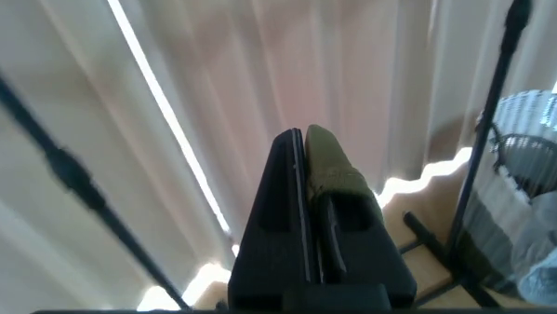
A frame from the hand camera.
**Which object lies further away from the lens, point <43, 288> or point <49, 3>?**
point <43, 288>

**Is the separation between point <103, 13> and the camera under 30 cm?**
nope

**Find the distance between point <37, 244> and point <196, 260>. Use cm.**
43.0 cm

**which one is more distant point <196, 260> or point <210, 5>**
point <196, 260>

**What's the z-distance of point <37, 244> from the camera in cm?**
75.1 cm

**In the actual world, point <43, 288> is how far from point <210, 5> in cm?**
90.4 cm

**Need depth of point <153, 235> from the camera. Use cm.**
85.0 cm

